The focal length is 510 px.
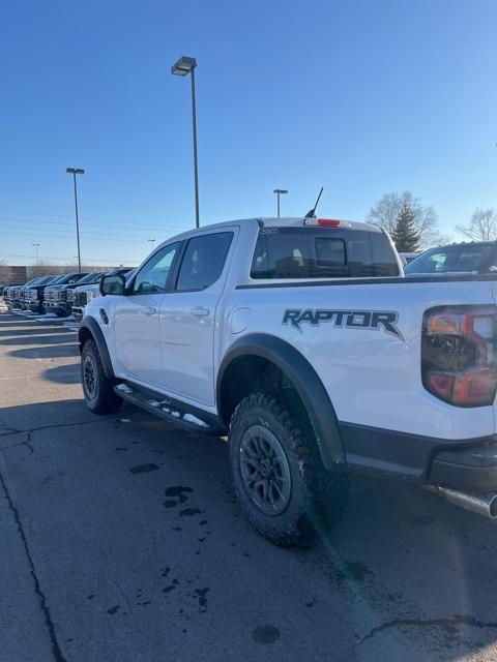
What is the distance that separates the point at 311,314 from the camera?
9.16 feet

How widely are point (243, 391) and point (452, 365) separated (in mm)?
1819

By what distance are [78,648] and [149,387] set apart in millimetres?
2744

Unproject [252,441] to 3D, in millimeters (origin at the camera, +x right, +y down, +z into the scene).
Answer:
(24, 715, 3279)

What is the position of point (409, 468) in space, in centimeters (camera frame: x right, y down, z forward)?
(77, 65, 241)

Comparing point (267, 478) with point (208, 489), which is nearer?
point (267, 478)

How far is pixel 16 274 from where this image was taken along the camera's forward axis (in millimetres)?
67125

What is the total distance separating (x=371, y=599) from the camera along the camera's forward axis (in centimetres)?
263

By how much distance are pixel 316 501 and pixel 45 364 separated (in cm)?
851

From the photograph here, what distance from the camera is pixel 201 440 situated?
17.2ft

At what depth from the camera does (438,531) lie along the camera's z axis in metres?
3.34

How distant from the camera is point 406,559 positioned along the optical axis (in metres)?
3.02

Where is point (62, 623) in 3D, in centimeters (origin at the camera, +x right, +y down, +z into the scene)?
(-90, 142, 246)

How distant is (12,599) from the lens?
8.62 feet

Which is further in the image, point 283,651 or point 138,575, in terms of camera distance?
point 138,575

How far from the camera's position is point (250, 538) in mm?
3256

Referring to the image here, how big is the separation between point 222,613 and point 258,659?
1.15ft

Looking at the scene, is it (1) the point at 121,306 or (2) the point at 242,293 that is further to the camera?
(1) the point at 121,306

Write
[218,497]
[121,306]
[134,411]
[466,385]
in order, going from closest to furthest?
[466,385] < [218,497] < [121,306] < [134,411]

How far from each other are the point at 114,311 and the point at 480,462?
421cm

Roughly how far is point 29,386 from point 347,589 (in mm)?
6599

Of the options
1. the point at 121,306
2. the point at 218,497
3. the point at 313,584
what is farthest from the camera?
the point at 121,306

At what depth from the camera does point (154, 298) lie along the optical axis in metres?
4.66
